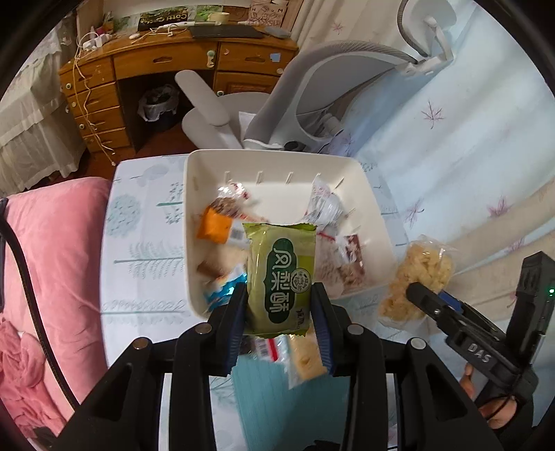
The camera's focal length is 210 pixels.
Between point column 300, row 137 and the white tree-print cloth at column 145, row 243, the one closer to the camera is the white tree-print cloth at column 145, row 243.
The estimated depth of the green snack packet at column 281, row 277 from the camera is 10.6 cm.
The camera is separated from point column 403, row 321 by 17.2 cm.
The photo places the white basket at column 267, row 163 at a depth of 35.7 cm.
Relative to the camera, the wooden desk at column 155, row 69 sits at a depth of 61.8 cm.
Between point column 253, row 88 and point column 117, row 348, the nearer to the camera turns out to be point column 117, row 348.
